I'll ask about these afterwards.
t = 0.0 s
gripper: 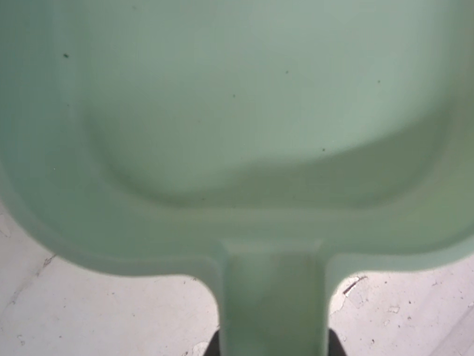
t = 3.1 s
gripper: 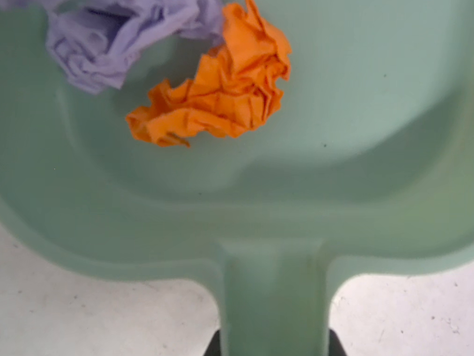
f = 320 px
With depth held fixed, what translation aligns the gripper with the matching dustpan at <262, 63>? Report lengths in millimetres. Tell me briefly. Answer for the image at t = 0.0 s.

Roughly 3 mm left and 72 mm up.

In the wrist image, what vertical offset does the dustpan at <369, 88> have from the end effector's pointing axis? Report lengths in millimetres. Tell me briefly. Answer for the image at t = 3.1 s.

Go 65 mm up.

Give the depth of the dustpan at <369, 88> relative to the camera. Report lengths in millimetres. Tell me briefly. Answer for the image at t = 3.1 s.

About 98 mm.

